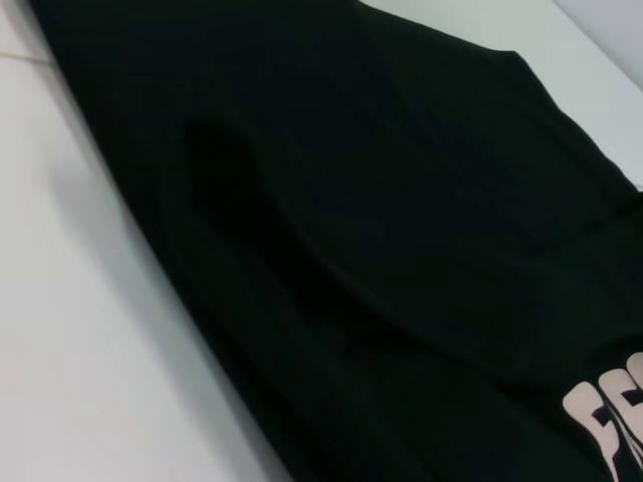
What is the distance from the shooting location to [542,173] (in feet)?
1.65

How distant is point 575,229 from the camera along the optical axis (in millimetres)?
459

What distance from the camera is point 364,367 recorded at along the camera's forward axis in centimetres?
25.8

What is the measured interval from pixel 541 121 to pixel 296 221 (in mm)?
366

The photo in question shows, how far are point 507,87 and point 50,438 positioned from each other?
53.0 centimetres

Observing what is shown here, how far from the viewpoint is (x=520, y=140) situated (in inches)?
20.68

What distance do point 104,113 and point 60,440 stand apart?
0.517 ft

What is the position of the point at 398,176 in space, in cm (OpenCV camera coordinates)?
(5.3, -4.3, 38.8)

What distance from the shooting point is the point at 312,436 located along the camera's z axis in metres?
0.22

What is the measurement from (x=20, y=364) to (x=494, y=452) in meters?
0.18

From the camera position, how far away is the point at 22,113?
26.0 centimetres

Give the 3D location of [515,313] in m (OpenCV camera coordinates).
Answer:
(0.108, 0.037, 0.331)

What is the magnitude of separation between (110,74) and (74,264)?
121 mm

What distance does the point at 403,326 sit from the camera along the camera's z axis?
27.5cm

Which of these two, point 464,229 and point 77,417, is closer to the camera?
point 77,417

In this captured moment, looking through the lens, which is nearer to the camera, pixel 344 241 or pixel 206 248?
pixel 206 248

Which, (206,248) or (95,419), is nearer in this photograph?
(95,419)

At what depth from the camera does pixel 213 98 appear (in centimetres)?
33.4

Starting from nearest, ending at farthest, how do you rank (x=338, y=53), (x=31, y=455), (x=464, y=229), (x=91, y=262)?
1. (x=31, y=455)
2. (x=91, y=262)
3. (x=464, y=229)
4. (x=338, y=53)

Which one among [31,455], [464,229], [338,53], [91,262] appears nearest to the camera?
[31,455]

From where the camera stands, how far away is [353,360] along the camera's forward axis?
0.848ft

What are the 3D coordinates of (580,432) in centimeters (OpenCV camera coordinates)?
(12.5, 8.8, 29.1)

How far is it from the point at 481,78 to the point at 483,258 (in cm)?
27.6
